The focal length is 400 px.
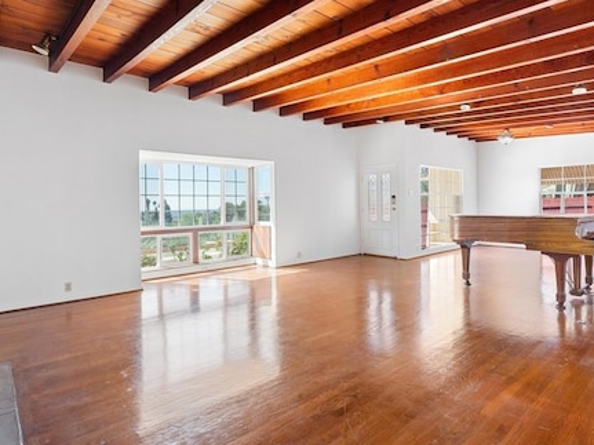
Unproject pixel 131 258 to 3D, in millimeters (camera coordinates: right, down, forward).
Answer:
(-2158, 458, 5155)

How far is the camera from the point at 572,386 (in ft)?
8.40

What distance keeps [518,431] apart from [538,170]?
28.3ft

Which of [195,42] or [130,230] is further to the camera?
[130,230]

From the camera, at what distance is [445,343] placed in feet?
10.8

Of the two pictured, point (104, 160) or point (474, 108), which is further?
point (474, 108)

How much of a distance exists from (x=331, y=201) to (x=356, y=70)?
323cm

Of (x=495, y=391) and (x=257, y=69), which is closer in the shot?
(x=495, y=391)

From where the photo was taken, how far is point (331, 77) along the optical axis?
512 centimetres

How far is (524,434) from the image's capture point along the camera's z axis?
207cm

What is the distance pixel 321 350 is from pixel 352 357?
0.85 ft

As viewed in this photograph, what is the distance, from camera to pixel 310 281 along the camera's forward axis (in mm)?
5709

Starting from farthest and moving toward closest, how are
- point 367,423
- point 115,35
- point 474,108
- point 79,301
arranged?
point 474,108 → point 79,301 → point 115,35 → point 367,423

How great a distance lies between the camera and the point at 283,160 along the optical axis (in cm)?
685

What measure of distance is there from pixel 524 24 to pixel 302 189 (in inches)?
171

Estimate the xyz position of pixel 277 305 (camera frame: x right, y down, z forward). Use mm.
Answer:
(-220, 923, 4503)

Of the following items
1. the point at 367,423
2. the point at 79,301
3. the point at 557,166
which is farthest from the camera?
the point at 557,166

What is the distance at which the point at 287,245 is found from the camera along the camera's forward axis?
700 cm

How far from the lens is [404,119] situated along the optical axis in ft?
23.5

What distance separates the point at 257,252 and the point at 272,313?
10.5ft

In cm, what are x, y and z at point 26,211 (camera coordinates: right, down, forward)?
(-299, -13, 433)

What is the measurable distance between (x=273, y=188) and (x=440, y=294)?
319 cm

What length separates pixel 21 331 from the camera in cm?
366
